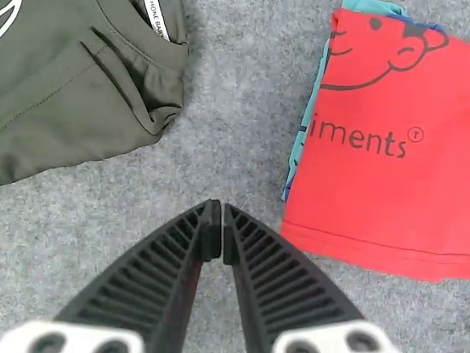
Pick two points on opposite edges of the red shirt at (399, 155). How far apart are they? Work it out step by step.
Physical span: about 17.5 cm
Edge pixels: (374, 269), (428, 24)
Span in pixels = sqrt((428 - 374)^2 + (269 - 24)^2) = 251 px
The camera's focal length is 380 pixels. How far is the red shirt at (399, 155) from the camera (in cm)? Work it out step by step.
Distance from the camera = focal length * physical span / span in pixels = 380 * 17.5 / 251 = 26.5 cm
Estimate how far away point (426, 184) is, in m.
0.274
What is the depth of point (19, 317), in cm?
26.9
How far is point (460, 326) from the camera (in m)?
0.330
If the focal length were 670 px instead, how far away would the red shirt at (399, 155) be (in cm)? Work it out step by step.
Distance from the camera = focal length * physical span / span in pixels = 670 * 17.5 / 251 = 46.7 cm
